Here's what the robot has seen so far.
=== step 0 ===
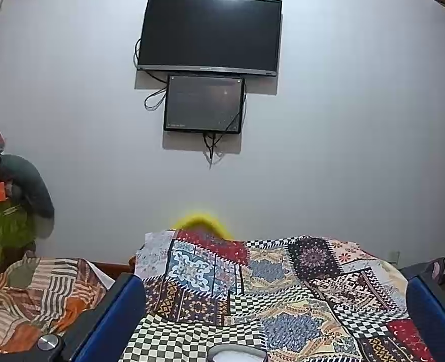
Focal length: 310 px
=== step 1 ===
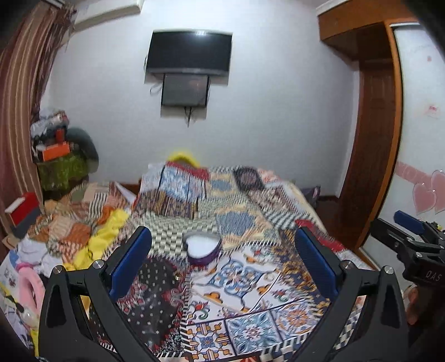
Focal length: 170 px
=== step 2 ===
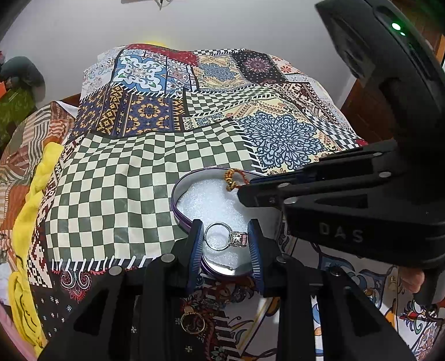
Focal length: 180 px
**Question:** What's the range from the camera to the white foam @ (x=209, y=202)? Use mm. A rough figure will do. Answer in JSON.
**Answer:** {"estimate_mm": 159}

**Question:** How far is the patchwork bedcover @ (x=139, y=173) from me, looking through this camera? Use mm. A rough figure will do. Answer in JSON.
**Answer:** {"estimate_mm": 182}

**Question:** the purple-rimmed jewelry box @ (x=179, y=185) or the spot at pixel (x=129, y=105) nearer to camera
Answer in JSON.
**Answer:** {"estimate": "purple-rimmed jewelry box @ (x=179, y=185)"}

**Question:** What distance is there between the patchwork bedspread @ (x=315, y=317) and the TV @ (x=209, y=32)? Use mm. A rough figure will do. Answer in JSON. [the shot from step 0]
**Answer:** {"estimate_mm": 1422}

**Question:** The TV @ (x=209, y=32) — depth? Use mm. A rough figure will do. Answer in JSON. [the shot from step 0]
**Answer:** {"estimate_mm": 1497}

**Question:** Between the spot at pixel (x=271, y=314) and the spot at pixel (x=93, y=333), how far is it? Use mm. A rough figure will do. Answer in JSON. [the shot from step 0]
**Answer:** {"estimate_mm": 614}

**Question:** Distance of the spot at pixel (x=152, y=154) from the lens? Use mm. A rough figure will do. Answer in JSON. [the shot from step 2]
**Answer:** {"estimate_mm": 214}

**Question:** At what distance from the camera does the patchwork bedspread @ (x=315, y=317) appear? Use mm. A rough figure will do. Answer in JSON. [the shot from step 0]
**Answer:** {"estimate_mm": 574}

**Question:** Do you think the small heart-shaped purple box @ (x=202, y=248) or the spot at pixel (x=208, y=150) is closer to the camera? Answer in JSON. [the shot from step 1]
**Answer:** {"estimate": "small heart-shaped purple box @ (x=202, y=248)"}

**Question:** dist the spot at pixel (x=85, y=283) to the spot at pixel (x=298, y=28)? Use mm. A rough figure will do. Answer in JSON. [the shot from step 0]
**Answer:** {"estimate_mm": 1623}

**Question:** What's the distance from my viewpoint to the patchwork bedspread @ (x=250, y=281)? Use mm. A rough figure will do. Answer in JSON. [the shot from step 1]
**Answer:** {"estimate_mm": 286}

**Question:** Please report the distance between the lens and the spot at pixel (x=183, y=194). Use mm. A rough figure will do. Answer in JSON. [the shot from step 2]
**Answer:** {"estimate_mm": 156}

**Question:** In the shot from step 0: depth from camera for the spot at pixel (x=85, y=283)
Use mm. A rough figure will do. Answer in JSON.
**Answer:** {"estimate_mm": 1046}

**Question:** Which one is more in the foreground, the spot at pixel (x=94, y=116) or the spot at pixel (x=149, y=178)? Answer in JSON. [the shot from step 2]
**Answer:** {"estimate": "spot at pixel (x=149, y=178)"}

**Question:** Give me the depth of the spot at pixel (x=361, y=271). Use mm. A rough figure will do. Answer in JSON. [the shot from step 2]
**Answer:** {"estimate_mm": 109}

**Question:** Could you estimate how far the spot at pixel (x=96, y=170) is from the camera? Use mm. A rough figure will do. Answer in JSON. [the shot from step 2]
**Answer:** {"estimate_mm": 167}

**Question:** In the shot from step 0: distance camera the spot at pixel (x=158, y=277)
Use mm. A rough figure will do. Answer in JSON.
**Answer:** {"estimate_mm": 767}

